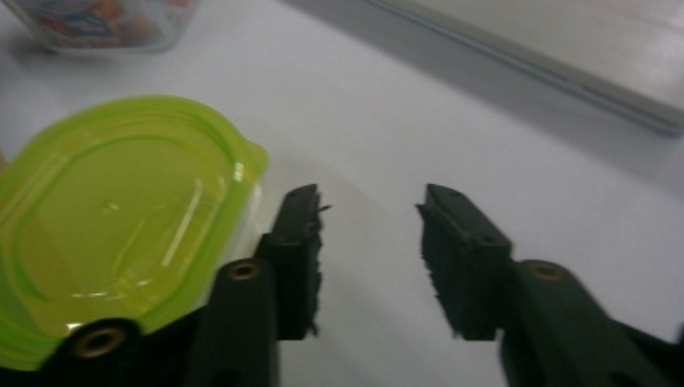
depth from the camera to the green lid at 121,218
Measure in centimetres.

about 13.6 cm

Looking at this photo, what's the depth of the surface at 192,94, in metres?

about 0.241 m

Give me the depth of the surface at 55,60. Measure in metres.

about 0.273 m

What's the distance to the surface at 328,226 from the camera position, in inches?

about 7.1 in

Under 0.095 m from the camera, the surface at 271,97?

no

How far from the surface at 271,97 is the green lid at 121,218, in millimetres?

about 128 mm

